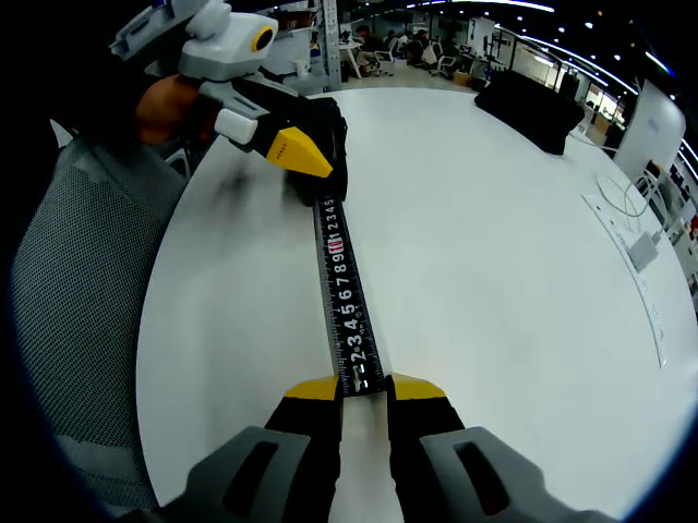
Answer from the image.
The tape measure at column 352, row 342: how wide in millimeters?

24 millimeters

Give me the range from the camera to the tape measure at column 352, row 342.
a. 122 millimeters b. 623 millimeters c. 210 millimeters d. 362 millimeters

a.

